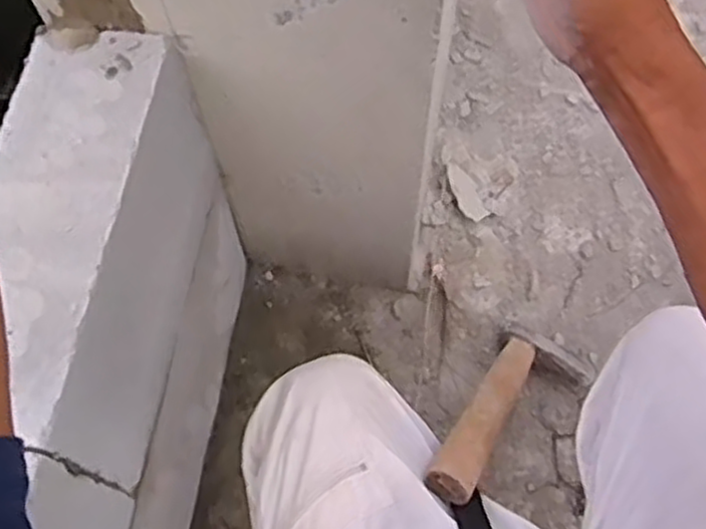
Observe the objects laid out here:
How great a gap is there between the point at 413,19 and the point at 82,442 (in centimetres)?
36.0

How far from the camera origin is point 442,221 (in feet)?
3.315

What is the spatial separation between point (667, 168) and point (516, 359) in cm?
50.1

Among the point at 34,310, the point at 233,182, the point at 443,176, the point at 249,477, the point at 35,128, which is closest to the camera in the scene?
the point at 34,310

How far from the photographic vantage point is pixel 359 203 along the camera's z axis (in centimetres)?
78.2

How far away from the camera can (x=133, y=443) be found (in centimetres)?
62.4

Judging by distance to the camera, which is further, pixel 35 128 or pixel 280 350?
pixel 280 350

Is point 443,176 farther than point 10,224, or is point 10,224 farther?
point 443,176

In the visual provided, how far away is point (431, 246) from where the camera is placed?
0.995 meters

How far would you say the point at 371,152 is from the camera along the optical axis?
70.0 cm

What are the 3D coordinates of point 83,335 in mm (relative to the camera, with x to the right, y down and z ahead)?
(-172, 46, 505)

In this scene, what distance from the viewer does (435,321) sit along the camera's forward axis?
959 mm

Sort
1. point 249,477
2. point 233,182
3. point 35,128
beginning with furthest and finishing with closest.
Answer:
point 233,182
point 249,477
point 35,128

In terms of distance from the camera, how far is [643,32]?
358 millimetres

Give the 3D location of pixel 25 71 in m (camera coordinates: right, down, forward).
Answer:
(-0.242, -0.142, 0.593)

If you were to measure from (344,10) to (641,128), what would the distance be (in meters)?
0.235

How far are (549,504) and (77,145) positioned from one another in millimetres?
630

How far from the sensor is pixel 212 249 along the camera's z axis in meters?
0.794

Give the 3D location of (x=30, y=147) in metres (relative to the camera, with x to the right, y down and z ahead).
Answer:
(-0.227, -0.083, 0.564)

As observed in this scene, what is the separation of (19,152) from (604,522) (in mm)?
514

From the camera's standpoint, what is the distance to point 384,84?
59.8cm

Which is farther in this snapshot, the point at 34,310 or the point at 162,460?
the point at 162,460

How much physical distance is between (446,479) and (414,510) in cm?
4.8
